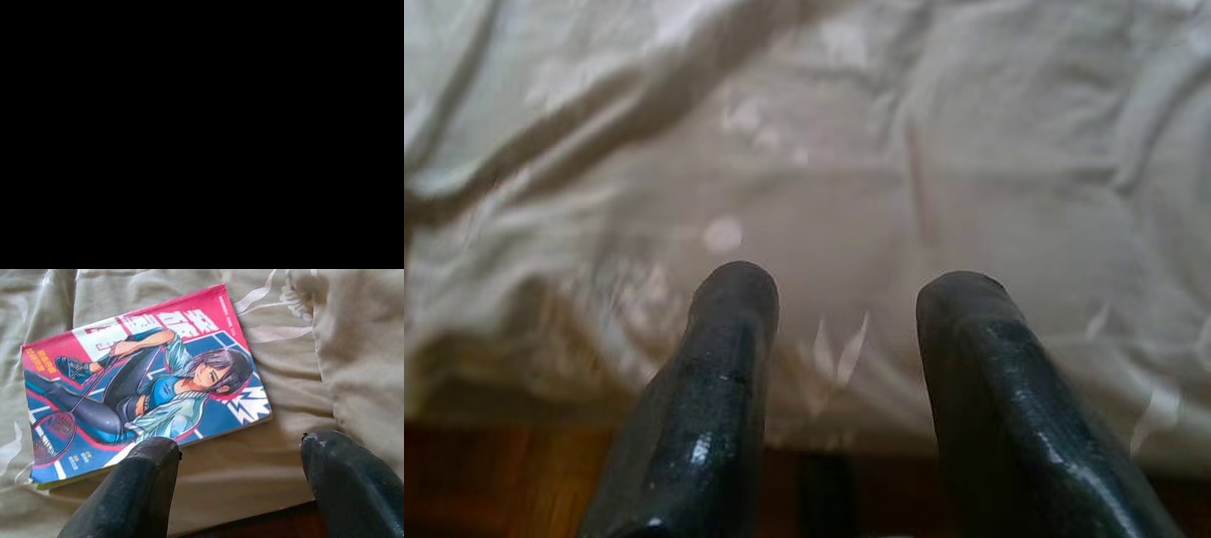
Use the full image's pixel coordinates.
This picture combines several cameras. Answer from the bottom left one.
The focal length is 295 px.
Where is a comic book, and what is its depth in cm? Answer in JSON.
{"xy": [144, 378], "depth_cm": 25.9}
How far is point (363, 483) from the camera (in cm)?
6.6
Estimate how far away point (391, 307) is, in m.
0.182
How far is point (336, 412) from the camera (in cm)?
22.6
